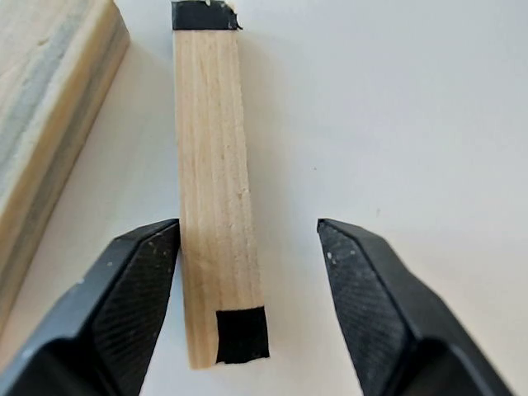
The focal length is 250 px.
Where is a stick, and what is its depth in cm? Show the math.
Pixel: (223, 294)
Edges: (180, 185), (247, 179)
Span in the image = √((247 − 180)² + (185 − 179)²) = 67 px
True span ≈ 2.6 cm
Depth = focal length × true span ÷ span in the image = 250 × 2.6 ÷ 67 = 9.7 cm
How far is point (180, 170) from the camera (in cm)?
9.6
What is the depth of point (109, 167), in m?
0.11
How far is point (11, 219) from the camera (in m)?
0.08
